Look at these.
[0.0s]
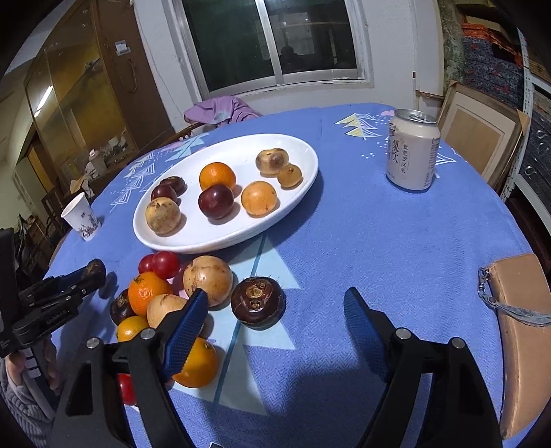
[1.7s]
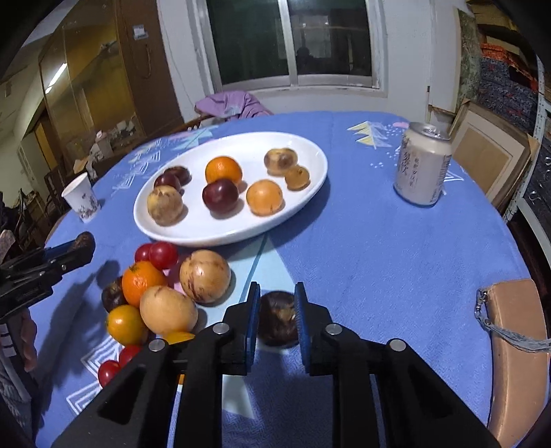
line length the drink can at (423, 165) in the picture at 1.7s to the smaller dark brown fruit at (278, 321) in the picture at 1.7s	21cm
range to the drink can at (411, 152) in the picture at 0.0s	18cm
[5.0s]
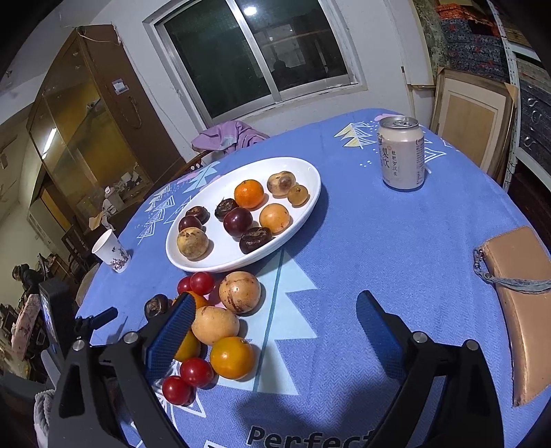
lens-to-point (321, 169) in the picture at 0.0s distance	28cm
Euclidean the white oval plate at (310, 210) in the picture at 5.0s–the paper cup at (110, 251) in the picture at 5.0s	41cm
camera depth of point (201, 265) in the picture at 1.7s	15cm
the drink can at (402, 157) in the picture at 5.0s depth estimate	21cm
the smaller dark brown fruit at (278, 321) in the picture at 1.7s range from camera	13cm
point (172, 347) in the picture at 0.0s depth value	7cm
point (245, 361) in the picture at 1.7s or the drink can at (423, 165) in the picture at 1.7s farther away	the drink can at (423, 165) in the picture at 1.7s
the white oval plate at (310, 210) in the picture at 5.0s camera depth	24cm
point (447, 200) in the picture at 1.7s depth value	21cm
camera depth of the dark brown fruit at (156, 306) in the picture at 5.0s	19cm
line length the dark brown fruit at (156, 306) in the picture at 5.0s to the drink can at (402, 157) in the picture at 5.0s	33cm
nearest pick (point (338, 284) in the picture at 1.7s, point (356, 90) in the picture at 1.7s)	point (338, 284) in the picture at 1.7s
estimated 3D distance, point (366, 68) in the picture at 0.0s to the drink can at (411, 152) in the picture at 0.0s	128cm
